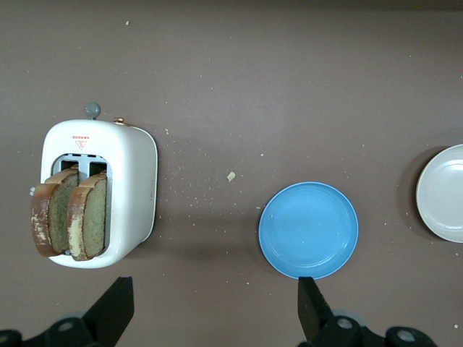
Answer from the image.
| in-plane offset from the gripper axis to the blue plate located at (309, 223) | right 16.2 cm; down 6.8 cm |
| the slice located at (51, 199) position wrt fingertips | left 21.4 cm; up 1.9 cm; forward 17.8 cm |
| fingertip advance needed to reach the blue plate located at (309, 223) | 39.8 cm |
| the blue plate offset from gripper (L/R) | right 16.2 cm |
